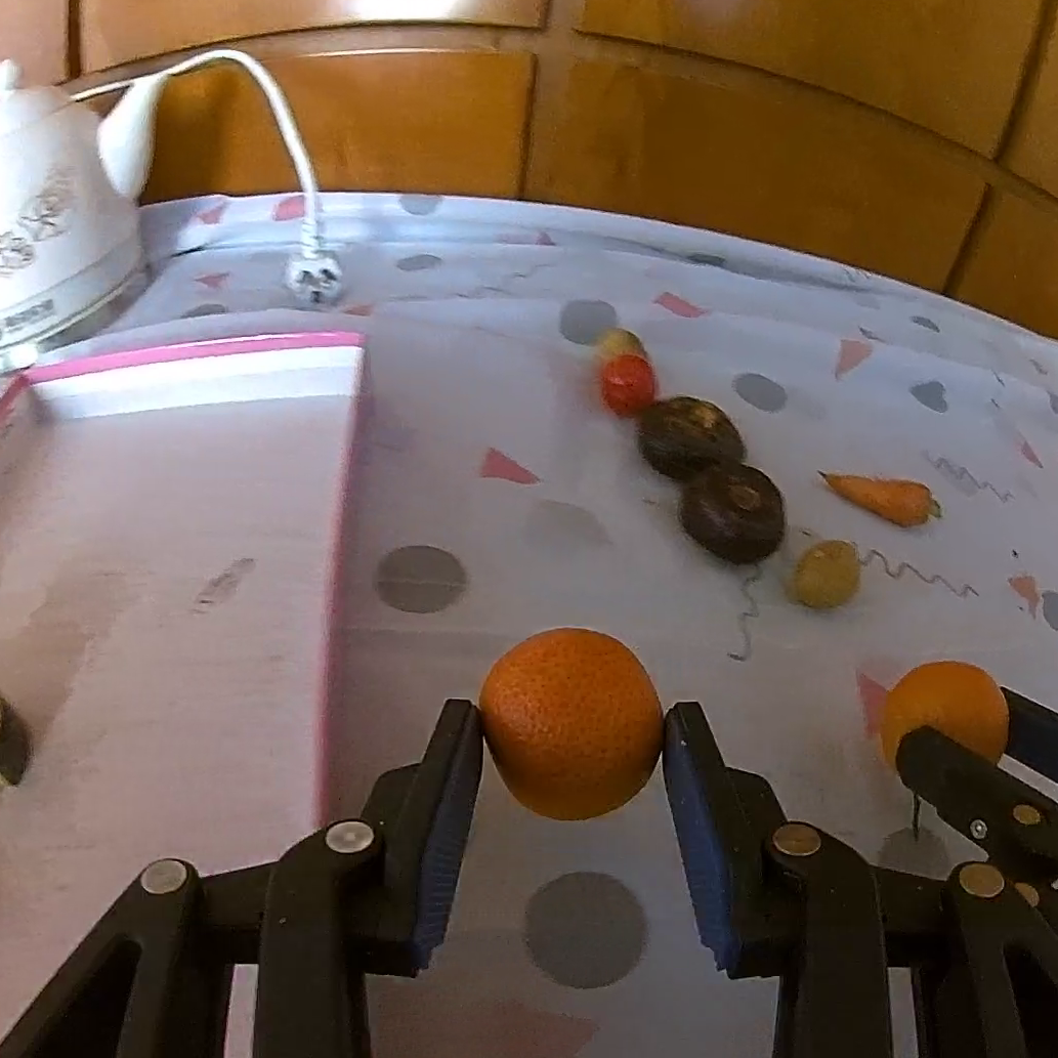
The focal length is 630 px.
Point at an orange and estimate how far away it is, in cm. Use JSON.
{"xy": [572, 708], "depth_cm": 11.2}
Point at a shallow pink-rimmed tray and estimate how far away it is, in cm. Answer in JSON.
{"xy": [127, 546], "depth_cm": 18.7}
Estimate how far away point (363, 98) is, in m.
0.339
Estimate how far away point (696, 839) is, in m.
0.086
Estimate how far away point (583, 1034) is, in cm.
11.6
